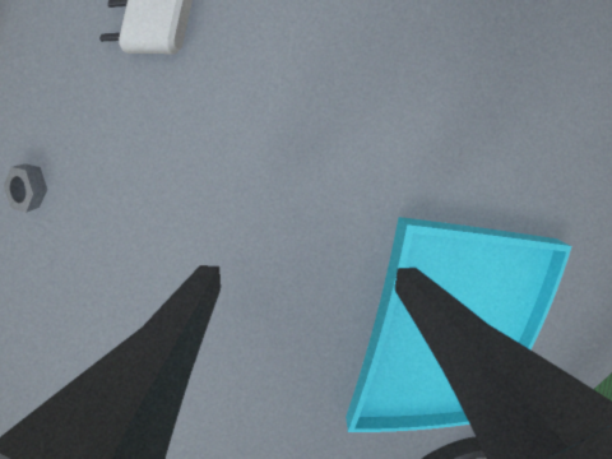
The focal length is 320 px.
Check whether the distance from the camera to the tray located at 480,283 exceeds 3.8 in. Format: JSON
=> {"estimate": true}
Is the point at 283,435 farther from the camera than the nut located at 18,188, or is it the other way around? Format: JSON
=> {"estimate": "point at 283,435"}
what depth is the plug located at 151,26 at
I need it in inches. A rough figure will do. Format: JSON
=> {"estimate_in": 4}
